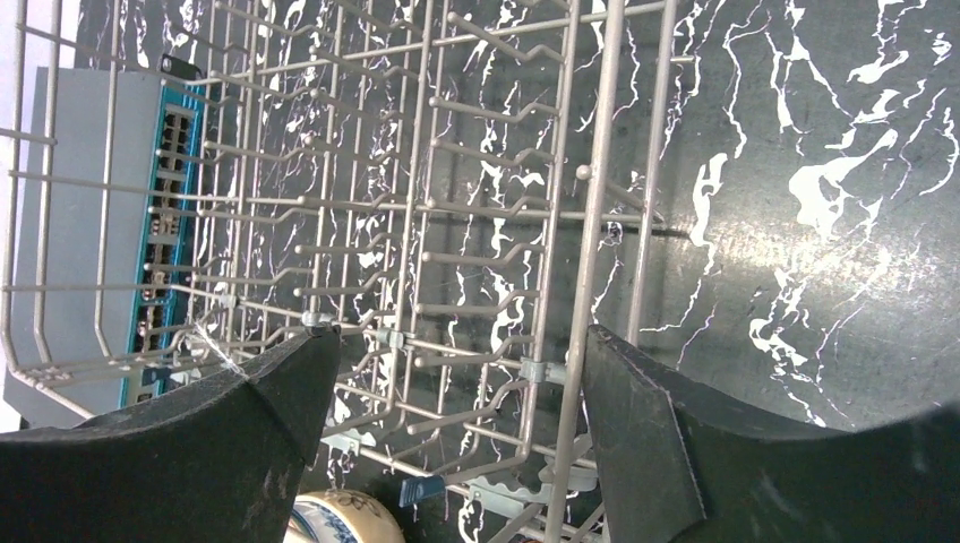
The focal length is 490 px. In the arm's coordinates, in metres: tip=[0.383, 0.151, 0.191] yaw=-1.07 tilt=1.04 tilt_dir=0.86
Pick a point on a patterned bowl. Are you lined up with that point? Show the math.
Patterned bowl: at (337, 515)
Where the gripper would land, going straight down: (612, 319)
Error right in the image ~ -0.169 m
Error up in the image ~ -0.130 m
Image right, in the arm's axes = (cos(yaw), sin(yaw)) = (cos(-1.07), sin(-1.07)) = (0.480, -0.877)
Image up, in the arm's axes = (-sin(yaw), cos(yaw)) = (0.877, 0.480)
Move = error right * image right + error up * image up = -0.169 * (0.480, -0.877) + (-0.130) * (0.877, 0.480) = (-0.195, 0.086) m
Goal = tip + move = (0.383, 0.151) + (-0.195, 0.086) = (0.188, 0.237) m
Distance to move = sqrt((-0.195)**2 + 0.086**2) = 0.213 m
Lined up (within 0.02 m)? 0.213 >= 0.02, so no
